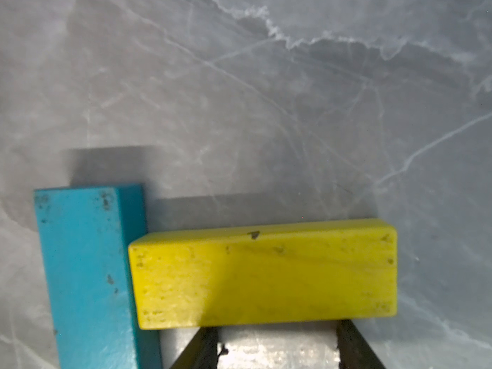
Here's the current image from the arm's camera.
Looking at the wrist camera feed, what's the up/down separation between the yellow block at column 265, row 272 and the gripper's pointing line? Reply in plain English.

In the end effector frame, the vertical misalignment between the approach axis and the yellow block at column 265, row 272 is 1.2 inches up.

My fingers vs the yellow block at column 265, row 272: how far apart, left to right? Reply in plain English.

The left/right displacement of the yellow block at column 265, row 272 relative to the tool tip is 0.2 inches left.

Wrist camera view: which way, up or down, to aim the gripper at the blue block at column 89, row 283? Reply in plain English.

For pointing at the blue block at column 89, row 283, the required shift in the wrist image is up.

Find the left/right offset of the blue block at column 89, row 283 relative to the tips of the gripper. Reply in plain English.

The horizontal offset in the image from the tool tip to the blue block at column 89, row 283 is 2.6 inches left.

